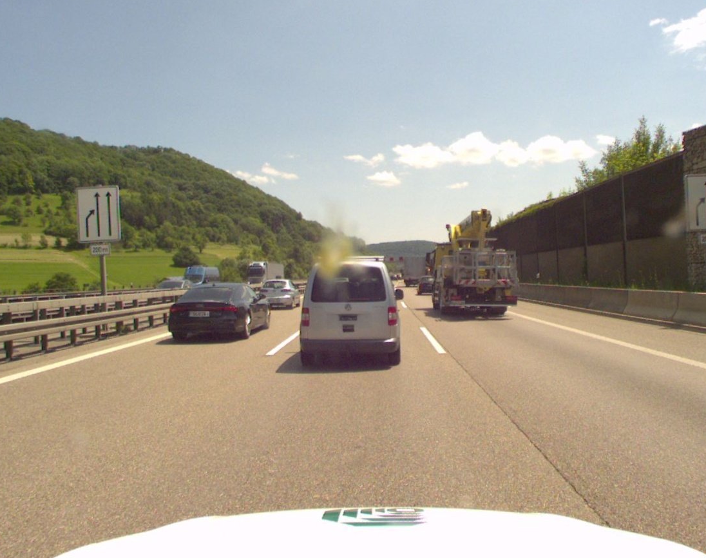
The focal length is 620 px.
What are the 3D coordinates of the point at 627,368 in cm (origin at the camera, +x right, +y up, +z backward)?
(433, -138, -976)

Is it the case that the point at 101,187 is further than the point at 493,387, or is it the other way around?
the point at 101,187

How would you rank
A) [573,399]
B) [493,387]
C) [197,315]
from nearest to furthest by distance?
[573,399]
[493,387]
[197,315]

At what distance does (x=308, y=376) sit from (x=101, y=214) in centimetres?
1151

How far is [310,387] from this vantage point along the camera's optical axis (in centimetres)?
855

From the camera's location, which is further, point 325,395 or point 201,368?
point 201,368

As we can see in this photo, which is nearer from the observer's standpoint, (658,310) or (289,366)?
(289,366)

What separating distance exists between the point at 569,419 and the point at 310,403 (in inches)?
116

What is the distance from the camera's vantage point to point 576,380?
8781 millimetres

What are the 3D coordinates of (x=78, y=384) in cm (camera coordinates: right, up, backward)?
(-406, -153, -934)

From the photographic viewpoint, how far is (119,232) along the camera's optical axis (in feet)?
59.9

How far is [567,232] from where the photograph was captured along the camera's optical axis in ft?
111

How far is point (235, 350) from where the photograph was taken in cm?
1315

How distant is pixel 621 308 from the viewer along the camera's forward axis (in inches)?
837

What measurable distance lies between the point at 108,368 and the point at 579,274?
26.2m

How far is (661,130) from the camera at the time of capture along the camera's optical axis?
30.8 meters

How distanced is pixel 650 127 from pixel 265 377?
1156 inches

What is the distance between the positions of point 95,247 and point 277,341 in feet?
23.3

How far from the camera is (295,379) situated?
933 cm

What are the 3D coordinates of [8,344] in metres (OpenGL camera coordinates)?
(-6.90, -1.30, -12.68)

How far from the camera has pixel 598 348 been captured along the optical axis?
12.3 metres

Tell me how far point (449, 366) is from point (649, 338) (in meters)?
6.32

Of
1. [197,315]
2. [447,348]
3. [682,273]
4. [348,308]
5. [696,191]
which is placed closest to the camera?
[348,308]
